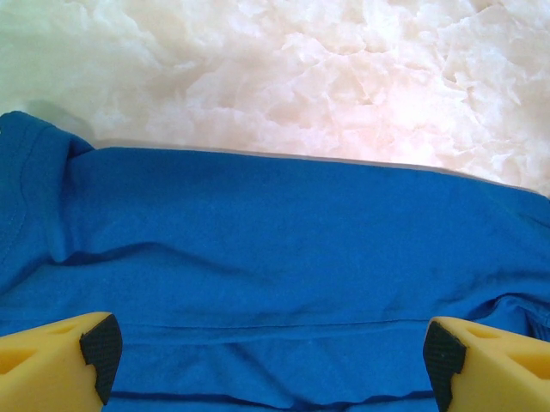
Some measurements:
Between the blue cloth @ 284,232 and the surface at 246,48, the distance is 0.136 meters.
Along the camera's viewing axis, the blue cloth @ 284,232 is 0.235 meters out.
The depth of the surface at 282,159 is 0.239 meters.
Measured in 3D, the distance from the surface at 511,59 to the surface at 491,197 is 0.136 meters.
